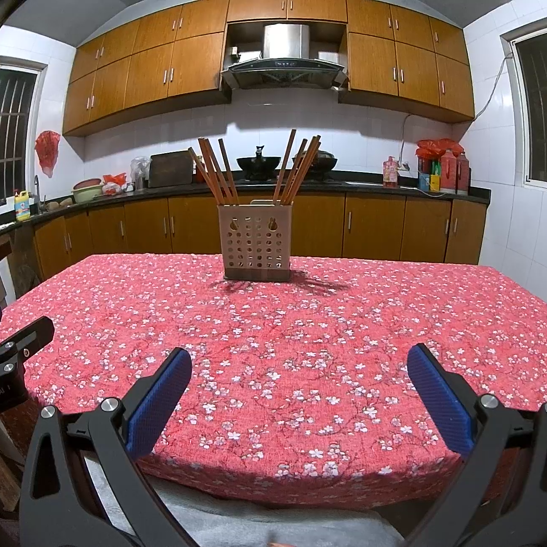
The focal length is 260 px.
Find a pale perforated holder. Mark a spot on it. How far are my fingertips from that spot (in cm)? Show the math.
Where the fingertips would meet: pixel (302, 345), depth ≈ 12.9 cm
Pale perforated holder: pixel (257, 230), depth ≈ 45.7 cm
Ahead = object depth - fingertip depth = 45.7 - 12.9 = 32.8 cm
Right of the fingertips ≈ -7.8 cm
Down from the fingertips ≈ -11.3 cm
Straight-line distance = √(ahead² + right² + down²) = √(32.8² + (-7.8)² + (-11.3)²) = 35.6 cm
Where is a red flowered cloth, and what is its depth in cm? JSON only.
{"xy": [301, 405], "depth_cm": 22.3}
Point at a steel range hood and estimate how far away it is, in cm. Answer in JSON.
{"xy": [285, 65], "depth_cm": 134.0}
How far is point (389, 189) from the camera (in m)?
1.554
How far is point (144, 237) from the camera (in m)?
1.575
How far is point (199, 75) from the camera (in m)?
1.368
